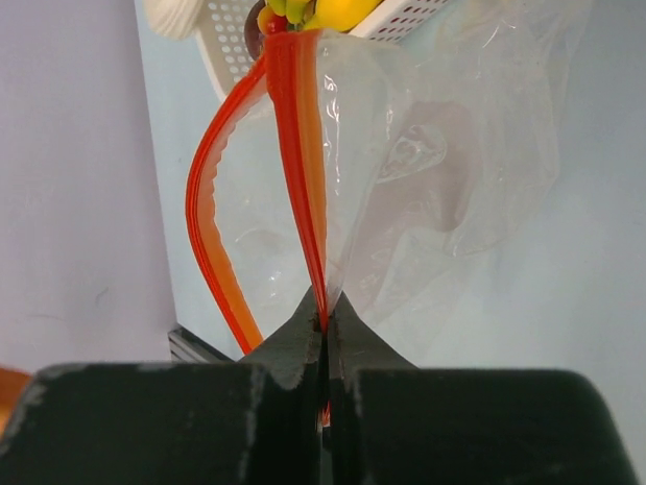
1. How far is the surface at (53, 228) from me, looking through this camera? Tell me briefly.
In this image, the depth of the surface at (53, 228) is roughly 687 millimetres.
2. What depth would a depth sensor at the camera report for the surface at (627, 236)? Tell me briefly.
The z-distance from the camera to the surface at (627, 236) is 252 millimetres.
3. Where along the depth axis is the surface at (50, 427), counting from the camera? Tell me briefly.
The estimated depth of the surface at (50, 427) from the camera is 31 millimetres.
